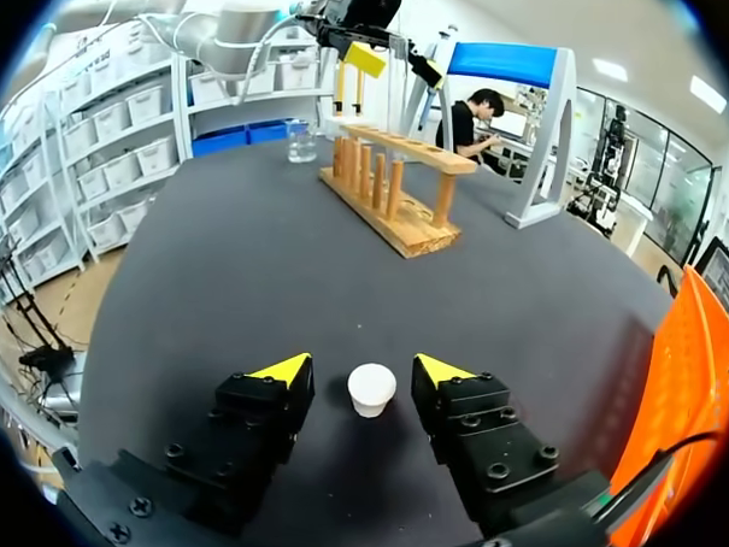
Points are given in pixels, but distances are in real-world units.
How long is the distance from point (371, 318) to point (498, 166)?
3418mm

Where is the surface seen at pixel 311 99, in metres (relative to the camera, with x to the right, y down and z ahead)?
(-0.500, -1.629, 1.946)

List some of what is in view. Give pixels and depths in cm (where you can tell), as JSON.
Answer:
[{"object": "small smooth white stopper", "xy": [371, 390], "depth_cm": 10.2}, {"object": "shiny orange plastic basket", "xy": [697, 406]}]

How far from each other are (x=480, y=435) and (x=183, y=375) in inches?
6.36

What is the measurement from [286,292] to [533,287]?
8.40 inches

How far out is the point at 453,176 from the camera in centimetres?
20.2

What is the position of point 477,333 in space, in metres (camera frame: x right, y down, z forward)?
(0.078, 0.041, 0.159)

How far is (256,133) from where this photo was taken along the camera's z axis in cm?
145.3

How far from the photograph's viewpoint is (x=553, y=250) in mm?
249

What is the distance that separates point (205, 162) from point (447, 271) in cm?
64.0

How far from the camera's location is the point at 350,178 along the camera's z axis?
1.018 feet

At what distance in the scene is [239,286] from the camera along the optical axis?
0.611 feet

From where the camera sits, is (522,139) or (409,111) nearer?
(409,111)

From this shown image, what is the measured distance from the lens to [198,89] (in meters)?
1.104

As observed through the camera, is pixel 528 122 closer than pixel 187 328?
No

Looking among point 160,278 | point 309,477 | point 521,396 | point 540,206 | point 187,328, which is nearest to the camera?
point 309,477

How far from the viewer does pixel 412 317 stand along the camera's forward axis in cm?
17.0

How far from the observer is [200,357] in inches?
5.24
